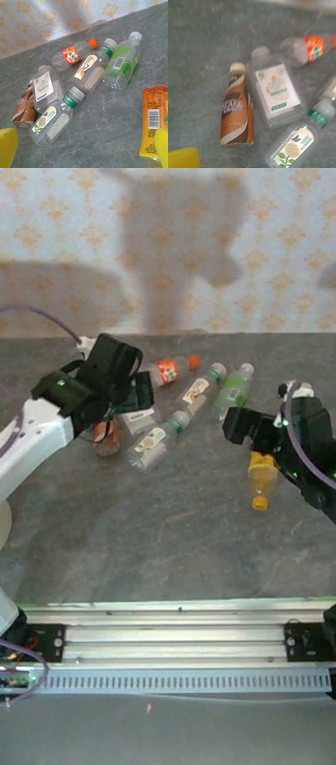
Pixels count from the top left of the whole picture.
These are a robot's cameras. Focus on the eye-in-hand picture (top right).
- How far forward of the tool tip is the plastic bottles at [279, 93], along the tool axis, in centimeters? Number only.
= 19.5
